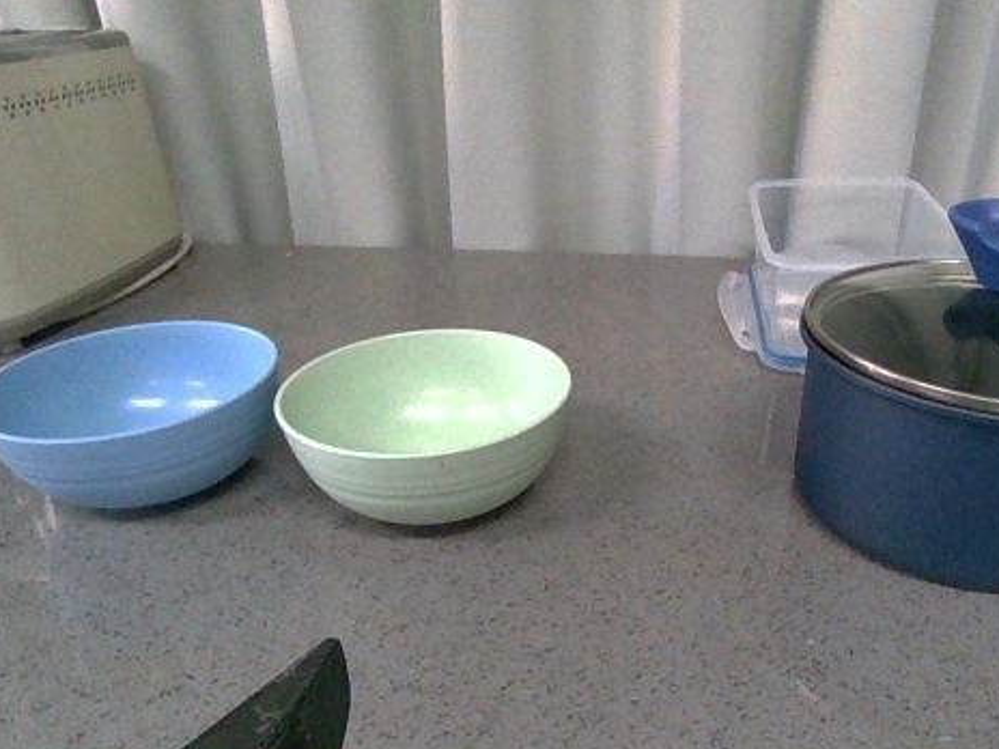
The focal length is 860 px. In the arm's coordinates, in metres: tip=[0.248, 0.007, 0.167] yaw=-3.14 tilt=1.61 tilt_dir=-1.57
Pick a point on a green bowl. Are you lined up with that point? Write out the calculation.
Green bowl: pixel (414, 427)
Going straight down, the gripper lands: below the picture
Gap right in the picture ≈ -0.117 m
Gap up in the picture ≈ 0.329 m
Picture right, in the arm's axes = (cos(yaw), sin(yaw)) = (cos(-3.14), sin(-3.14)) = (-1.000, -0.002)
Picture up, in the arm's axes = (-sin(yaw), cos(yaw)) = (0.002, -1.000)
Move = gap right × picture right + gap up × picture up = -0.117 × (-1.000, -0.002) + 0.329 × (0.002, -1.000) = (0.118, -0.329) m
New position = tip + move = (0.248, 0.007) + (0.118, -0.329) = (0.366, -0.322) m
Distance to move = √(0.118² + (-0.329)²) = 0.350 m
Lined up (within 0.02 m)? 0.350 ≥ 0.02, so no
